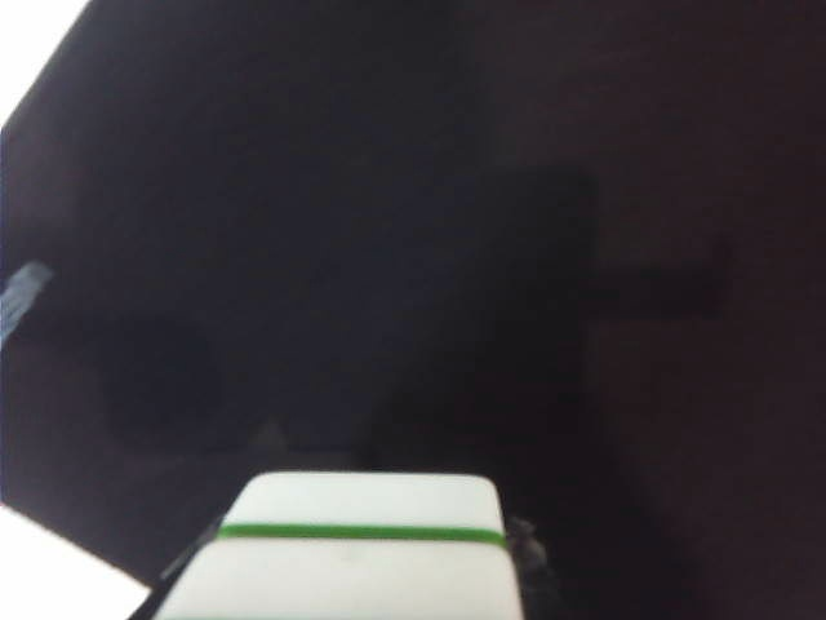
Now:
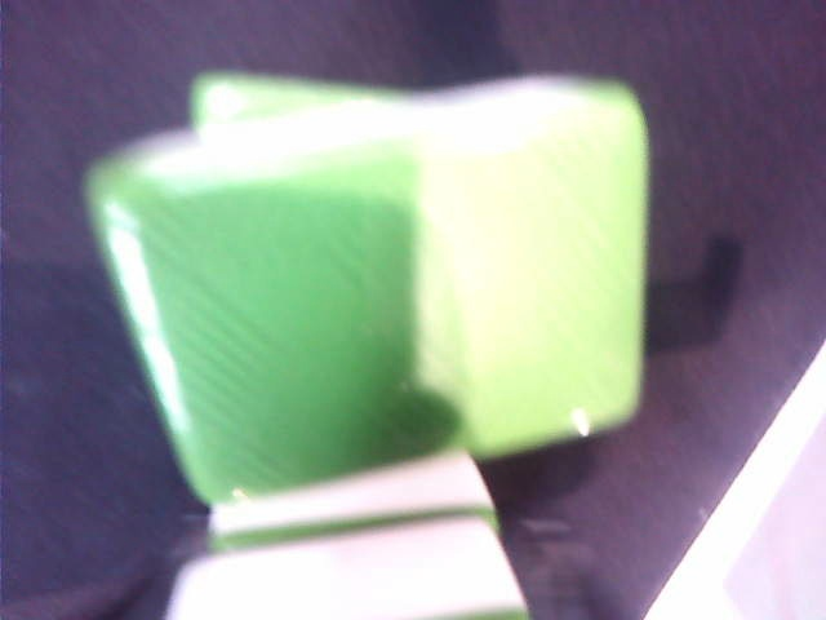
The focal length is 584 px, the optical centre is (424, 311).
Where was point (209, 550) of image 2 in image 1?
moved
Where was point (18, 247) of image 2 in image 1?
out of view
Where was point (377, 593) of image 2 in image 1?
out of view
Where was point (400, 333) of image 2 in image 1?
out of view
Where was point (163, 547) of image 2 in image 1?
on the gripper
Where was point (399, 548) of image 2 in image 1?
out of view
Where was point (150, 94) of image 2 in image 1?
out of view
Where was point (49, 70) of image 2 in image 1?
out of view
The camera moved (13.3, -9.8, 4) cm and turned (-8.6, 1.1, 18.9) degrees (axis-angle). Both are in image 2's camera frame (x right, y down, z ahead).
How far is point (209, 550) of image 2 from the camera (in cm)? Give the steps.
Match in image 1: it moved, so can't triangulate
Depth by eye ≈ 7.8 cm
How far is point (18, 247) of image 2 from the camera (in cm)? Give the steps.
Match in image 1: out of view, so can't triangulate
Depth by eye ≈ 8.4 cm
